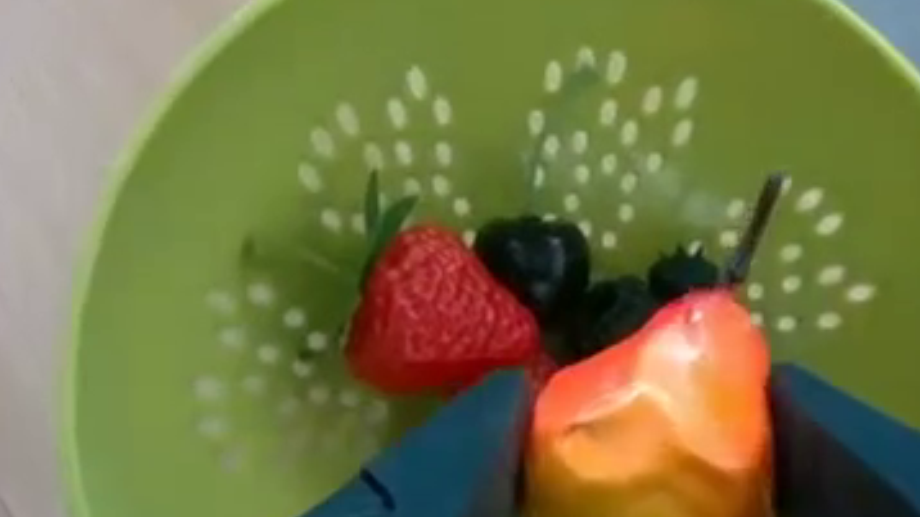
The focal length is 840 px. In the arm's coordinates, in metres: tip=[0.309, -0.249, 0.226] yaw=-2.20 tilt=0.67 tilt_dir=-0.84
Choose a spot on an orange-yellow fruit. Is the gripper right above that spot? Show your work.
Orange-yellow fruit: pixel (648, 451)
Going straight down, the gripper lands at: (655, 415)
Error right in the picture ≈ -0.004 m
Error up in the picture ≈ -0.006 m
Picture right, in the arm's axes = (cos(yaw), sin(yaw)) = (cos(-2.20), sin(-2.20)) = (-0.589, -0.808)
Picture up, in the arm's axes = (-sin(yaw), cos(yaw)) = (0.808, -0.589)
Move = error right × picture right + error up × picture up = -0.004 × (-0.589, -0.808) + (-0.006) × (0.808, -0.589) = (-0.002, 0.007) m
Target = tip + move = (0.309, -0.249) + (-0.002, 0.007) = (0.307, -0.242) m
Distance to move = √((-0.002)² + 0.007²) = 0.007 m
Lined up (within 0.02 m)? 0.007 < 0.02, so yes
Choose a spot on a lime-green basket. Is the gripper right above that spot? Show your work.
Lime-green basket: pixel (278, 145)
Going straight down, the gripper lands at: (655, 415)
Error right in the picture ≈ -0.056 m
Error up in the picture ≈ 0.045 m
Picture right, in the arm's axes = (cos(yaw), sin(yaw)) = (cos(-2.20), sin(-2.20)) = (-0.589, -0.808)
Picture up, in the arm's axes = (-sin(yaw), cos(yaw)) = (0.808, -0.589)
Move = error right × picture right + error up × picture up = -0.056 × (-0.589, -0.808) + 0.045 × (0.808, -0.589) = (0.069, 0.019) m
Target = tip + move = (0.309, -0.249) + (0.069, 0.019) = (0.378, -0.230) m
Distance to move = √(0.069² + 0.019²) = 0.072 m
Lined up (within 0.02 m)? 0.072 ≥ 0.02, so no
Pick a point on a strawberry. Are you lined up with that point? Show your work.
Strawberry: pixel (438, 307)
Going straight down, the gripper lands at: (655, 415)
Error right in the picture ≈ -0.029 m
Error up in the picture ≈ 0.023 m
Picture right, in the arm's axes = (cos(yaw), sin(yaw)) = (cos(-2.20), sin(-2.20)) = (-0.589, -0.808)
Picture up, in the arm's axes = (-sin(yaw), cos(yaw)) = (0.808, -0.589)
Move = error right × picture right + error up × picture up = -0.029 × (-0.589, -0.808) + 0.023 × (0.808, -0.589) = (0.036, 0.010) m
Target = tip + move = (0.309, -0.249) + (0.036, 0.010) = (0.345, -0.239) m
Distance to move = √(0.036² + 0.010²) = 0.037 m
Lined up (within 0.02 m)? 0.037 ≥ 0.02, so no
